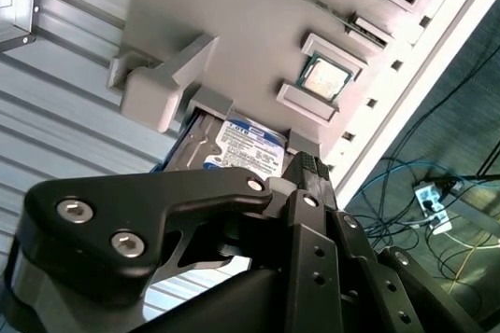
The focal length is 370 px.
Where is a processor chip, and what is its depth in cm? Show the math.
Position in the image: (324, 77)
Edges: (305, 68), (342, 88)
Span in the image = √((342 - 305)² + (88 - 68)²) = 42 px
Actual span ≈ 3.7 cm
Depth = focal length · actual span / span in the image = 370 · 3.7 / 42 = 32.6 cm
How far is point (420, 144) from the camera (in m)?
1.262
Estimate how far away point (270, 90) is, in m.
0.343
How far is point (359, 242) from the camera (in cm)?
11.9
